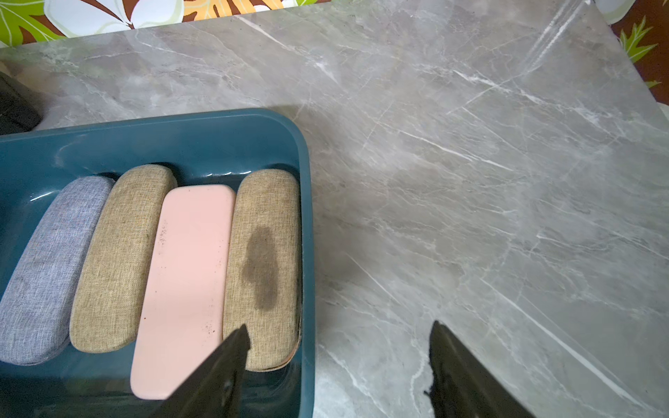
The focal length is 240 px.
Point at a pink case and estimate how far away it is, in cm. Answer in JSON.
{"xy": [179, 334], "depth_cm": 18.6}
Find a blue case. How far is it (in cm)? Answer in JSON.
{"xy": [212, 147], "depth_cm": 23.2}
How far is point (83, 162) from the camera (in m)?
0.241
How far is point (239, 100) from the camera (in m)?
0.305
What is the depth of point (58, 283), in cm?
20.2
